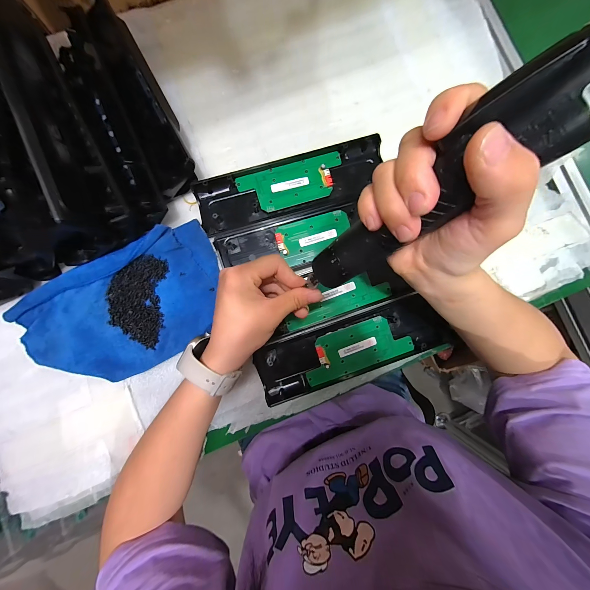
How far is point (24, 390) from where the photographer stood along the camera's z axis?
301 mm

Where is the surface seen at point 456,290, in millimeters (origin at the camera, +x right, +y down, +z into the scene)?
(118, -3, 183)

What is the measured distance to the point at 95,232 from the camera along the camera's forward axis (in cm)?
25.8

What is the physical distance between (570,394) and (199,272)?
395 millimetres

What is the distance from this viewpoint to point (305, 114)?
1.126ft

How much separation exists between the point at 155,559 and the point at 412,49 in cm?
66.0

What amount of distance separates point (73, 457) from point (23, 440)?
0.064 meters

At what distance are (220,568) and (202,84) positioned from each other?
21.79 inches

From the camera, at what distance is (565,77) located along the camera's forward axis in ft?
0.316

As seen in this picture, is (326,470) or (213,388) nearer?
(213,388)

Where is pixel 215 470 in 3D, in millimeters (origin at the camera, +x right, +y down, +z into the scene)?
(-319, 705, 1006)

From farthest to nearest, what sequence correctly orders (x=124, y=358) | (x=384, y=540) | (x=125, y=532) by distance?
(x=124, y=358) > (x=125, y=532) > (x=384, y=540)

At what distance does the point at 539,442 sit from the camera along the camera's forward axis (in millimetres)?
211

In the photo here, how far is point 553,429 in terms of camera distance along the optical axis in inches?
8.38

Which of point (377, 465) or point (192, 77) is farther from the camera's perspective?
point (192, 77)

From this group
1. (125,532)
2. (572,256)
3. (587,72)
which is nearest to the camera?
(587,72)

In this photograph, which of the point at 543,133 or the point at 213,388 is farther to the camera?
the point at 213,388

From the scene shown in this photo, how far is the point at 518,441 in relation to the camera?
0.226 m

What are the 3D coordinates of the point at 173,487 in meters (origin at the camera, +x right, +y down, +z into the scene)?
(-0.124, 0.197, 0.257)

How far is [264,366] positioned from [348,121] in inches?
13.38

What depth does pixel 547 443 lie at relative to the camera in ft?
0.680

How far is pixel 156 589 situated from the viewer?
8.05 inches

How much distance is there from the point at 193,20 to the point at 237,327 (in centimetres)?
44.2
